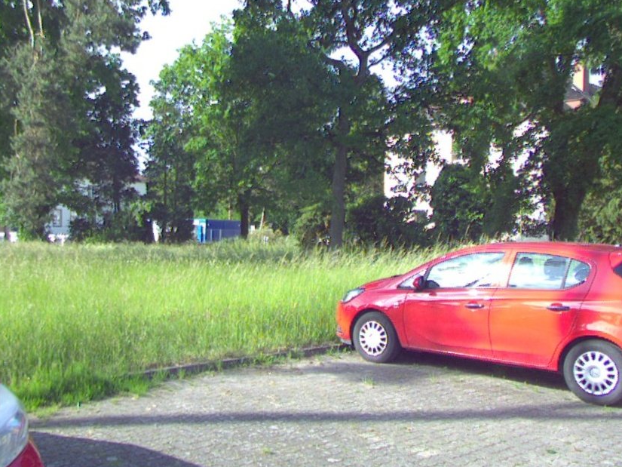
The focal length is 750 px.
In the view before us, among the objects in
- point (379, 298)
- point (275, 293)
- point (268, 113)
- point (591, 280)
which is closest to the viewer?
point (591, 280)

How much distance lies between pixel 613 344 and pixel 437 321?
179cm

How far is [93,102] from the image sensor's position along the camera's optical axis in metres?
54.4

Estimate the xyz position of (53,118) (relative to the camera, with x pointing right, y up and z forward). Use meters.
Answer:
(-7.99, 3.46, 22.33)

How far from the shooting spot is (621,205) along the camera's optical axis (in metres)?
54.6

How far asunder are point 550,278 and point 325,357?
2642 mm

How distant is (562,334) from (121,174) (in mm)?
47854

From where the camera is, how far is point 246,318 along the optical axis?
31.2 feet

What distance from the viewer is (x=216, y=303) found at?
429 inches

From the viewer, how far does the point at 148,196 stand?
175 ft

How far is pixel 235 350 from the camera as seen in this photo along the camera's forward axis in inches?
340

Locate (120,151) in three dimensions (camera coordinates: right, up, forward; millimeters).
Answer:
(-14225, 5938, 54521)

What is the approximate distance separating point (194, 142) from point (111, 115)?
850 cm

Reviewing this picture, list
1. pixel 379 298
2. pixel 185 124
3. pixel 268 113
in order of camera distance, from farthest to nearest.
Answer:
pixel 185 124 → pixel 268 113 → pixel 379 298

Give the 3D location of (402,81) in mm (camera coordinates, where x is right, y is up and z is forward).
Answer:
(3576, 5864, 31315)

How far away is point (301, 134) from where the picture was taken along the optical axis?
32032mm

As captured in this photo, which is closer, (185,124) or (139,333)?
(139,333)

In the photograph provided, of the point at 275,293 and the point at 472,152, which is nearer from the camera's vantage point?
the point at 275,293

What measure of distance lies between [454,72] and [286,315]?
24.3m

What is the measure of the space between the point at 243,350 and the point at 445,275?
2.48m

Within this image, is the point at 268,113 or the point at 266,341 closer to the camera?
the point at 266,341

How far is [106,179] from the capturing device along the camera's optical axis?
52014 millimetres

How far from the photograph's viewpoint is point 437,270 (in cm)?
958
